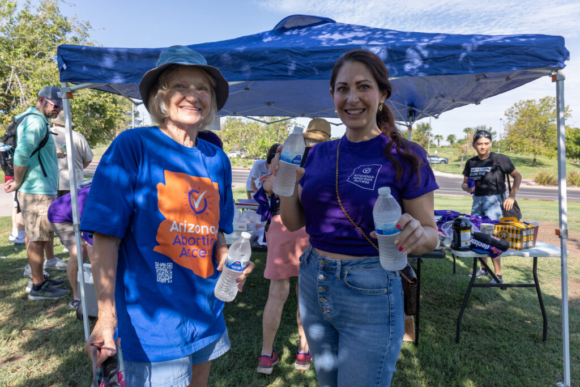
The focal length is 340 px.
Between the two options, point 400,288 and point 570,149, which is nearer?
point 400,288

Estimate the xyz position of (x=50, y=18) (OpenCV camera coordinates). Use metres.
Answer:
(-12.68, -9.22, 17.92)

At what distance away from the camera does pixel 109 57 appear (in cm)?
317

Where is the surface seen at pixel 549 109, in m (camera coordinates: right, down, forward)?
(27.28, -8.87, 35.62)

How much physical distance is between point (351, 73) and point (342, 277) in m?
0.90

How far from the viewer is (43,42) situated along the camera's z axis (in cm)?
1734

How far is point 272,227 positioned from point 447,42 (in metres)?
2.24

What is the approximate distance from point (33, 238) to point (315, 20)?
442 centimetres

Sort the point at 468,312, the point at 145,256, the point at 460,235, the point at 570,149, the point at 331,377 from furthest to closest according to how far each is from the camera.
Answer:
the point at 570,149
the point at 468,312
the point at 460,235
the point at 331,377
the point at 145,256

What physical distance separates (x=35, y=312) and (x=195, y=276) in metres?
3.59

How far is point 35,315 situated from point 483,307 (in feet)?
17.4

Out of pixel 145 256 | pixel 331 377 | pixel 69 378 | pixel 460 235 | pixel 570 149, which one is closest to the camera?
pixel 145 256

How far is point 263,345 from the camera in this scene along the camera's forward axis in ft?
9.95

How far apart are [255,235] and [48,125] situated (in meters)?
2.79

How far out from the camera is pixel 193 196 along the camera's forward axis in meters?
1.43

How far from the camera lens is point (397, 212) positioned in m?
1.28

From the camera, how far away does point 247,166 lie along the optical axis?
2156cm

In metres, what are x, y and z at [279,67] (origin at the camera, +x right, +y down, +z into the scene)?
(-0.10, -1.17, 3.14)

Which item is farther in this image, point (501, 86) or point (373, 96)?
point (501, 86)

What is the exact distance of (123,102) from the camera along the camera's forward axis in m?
21.8

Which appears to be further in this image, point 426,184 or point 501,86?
point 501,86

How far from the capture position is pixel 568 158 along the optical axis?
49156 mm

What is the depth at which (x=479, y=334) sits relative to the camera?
366 centimetres
